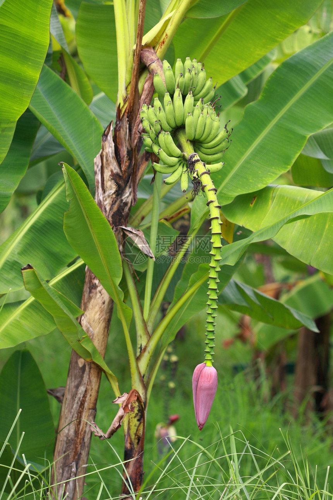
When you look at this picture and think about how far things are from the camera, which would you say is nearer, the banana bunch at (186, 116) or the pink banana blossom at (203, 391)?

pink banana blossom

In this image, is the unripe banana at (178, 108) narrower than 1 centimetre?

no

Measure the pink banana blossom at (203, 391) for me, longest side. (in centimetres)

18.3

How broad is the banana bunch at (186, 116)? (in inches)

11.0

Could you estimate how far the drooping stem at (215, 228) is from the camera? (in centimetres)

121.0

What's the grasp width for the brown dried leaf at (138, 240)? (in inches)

1.8

